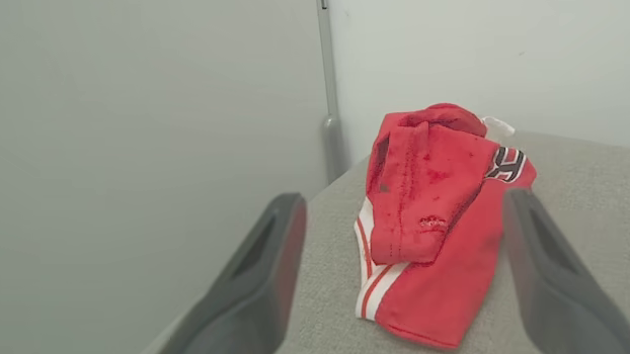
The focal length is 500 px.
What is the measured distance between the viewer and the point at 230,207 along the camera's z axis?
0.75 meters

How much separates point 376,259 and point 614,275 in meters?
0.16

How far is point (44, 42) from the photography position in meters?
0.51

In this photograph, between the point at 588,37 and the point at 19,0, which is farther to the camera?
the point at 588,37

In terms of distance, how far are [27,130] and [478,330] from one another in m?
0.45

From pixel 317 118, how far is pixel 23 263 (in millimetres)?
478

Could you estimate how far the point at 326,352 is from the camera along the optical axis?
295mm

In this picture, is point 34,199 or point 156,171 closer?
point 34,199

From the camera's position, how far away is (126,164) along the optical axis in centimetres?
60.3

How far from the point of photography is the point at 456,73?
29.66 inches

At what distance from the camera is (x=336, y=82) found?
90.4cm

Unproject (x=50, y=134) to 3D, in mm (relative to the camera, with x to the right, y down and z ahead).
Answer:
(-249, -42, 531)

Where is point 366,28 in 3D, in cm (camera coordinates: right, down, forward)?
(8.4, -24.8, 82.2)

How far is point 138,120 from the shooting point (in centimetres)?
60.5

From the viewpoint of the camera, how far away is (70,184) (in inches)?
21.91

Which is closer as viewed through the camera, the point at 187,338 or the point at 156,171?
the point at 187,338

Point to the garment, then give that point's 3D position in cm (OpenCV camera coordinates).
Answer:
[430,248], at (6.9, 4.3, 29.1)

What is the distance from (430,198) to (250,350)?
0.27 meters
